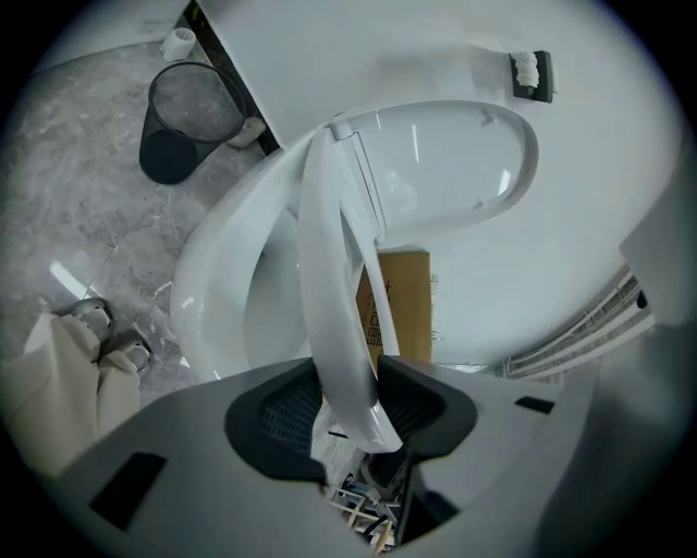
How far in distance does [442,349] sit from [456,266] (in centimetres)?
201.0

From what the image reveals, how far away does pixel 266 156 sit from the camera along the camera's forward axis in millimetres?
611

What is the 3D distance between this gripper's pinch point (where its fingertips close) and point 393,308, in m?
0.65

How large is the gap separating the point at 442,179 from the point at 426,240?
48.3 cm

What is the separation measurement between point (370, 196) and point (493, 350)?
3.08m

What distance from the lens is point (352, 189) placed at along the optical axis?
358 millimetres

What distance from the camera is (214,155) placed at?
0.40 metres

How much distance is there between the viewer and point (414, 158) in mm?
333

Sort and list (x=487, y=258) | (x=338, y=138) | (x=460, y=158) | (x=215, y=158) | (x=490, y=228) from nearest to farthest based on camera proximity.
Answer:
(x=338, y=138)
(x=460, y=158)
(x=215, y=158)
(x=490, y=228)
(x=487, y=258)

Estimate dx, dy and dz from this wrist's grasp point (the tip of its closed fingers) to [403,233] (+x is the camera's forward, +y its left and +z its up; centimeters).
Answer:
(38.9, -16.8, 19.8)

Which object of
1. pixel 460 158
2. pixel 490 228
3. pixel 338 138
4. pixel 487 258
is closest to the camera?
pixel 338 138

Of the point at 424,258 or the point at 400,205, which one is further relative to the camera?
the point at 424,258

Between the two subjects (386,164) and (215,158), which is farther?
(215,158)

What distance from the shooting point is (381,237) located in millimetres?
504

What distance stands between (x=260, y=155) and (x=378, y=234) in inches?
25.54

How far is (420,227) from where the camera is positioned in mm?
495

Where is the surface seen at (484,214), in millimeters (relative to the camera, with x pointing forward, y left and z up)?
(417, -434, 207)

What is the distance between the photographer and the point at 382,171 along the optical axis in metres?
0.36

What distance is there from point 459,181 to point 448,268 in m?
0.69

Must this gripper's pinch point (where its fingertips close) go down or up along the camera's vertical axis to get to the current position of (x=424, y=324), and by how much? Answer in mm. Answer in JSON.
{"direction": "down", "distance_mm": 134}

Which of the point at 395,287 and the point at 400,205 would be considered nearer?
the point at 400,205

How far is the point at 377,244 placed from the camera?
0.52 meters

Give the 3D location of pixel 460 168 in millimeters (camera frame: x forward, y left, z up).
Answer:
(336, -296, 293)

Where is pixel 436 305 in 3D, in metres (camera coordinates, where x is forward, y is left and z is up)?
(1.332, -0.771, -0.234)

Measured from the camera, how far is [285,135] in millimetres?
529

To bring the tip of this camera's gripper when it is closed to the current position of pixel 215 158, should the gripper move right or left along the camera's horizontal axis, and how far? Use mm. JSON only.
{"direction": "left", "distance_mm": 481}

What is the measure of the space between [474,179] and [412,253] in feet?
1.81
